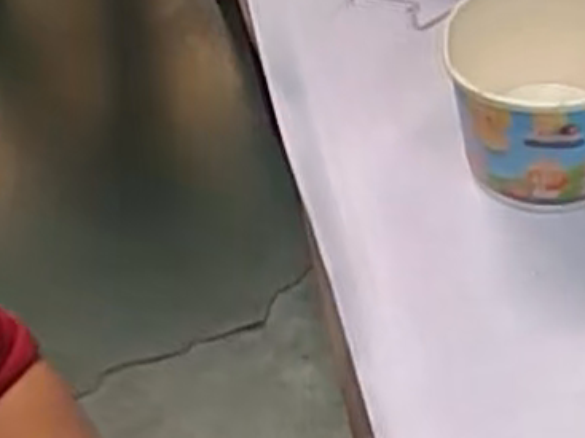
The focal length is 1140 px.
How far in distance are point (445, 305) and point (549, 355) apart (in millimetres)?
52

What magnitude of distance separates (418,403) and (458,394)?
17 mm

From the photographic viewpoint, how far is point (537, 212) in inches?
20.24

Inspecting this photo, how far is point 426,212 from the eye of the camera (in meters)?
0.529

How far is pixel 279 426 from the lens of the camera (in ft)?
4.712

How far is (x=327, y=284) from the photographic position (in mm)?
512

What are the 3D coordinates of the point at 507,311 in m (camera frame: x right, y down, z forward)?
(0.092, 0.040, 0.487)

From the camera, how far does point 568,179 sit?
0.490m

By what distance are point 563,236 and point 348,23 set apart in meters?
0.188

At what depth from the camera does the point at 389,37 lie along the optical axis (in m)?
0.612

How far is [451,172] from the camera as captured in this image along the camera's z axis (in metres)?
0.541

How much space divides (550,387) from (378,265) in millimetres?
98

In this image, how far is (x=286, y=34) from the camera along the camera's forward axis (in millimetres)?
636

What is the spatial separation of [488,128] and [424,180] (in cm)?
6.7

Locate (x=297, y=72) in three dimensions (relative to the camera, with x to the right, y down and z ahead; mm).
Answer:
(3, -79, 615)

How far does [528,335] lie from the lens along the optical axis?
18.78 inches

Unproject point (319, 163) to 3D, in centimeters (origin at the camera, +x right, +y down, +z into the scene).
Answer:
(1.3, -2.7, 55.7)
